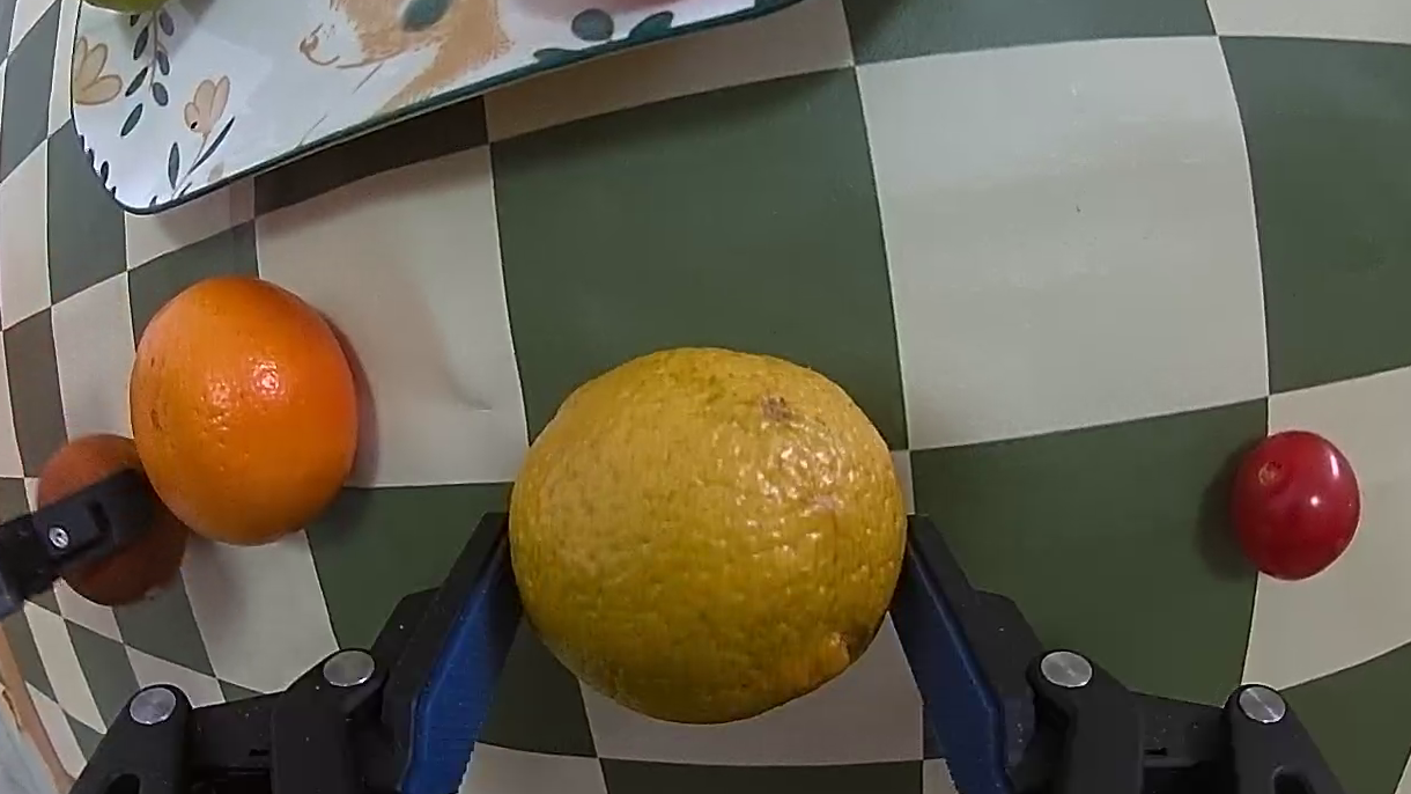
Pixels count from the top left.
From the lens, the large yellow-skinned orange is about 8.3 centimetres away.
The green-and-cream checkered table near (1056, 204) sits 12.0 centimetres from the camera.
The width of the large yellow-skinned orange is 5.6 centimetres.
The 3D distance between the large yellow-skinned orange near (706, 529) and the green-and-cream checkered table comes to 8.9 centimetres.
